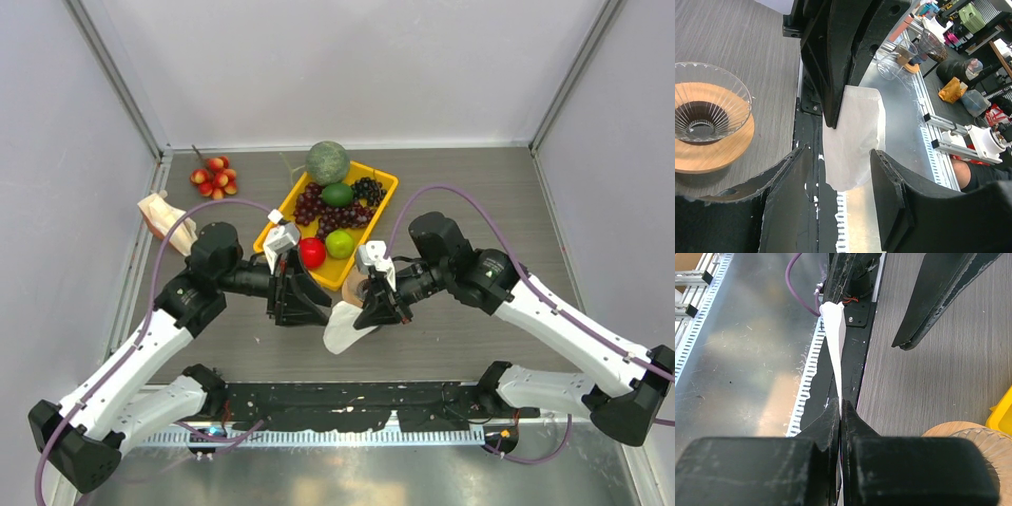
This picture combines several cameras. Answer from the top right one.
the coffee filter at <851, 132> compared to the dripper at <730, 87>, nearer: coffee filter
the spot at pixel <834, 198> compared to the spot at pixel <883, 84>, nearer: spot at pixel <834, 198>
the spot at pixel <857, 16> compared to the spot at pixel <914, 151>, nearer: spot at pixel <857, 16>
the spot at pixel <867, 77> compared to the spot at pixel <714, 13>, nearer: spot at pixel <714, 13>
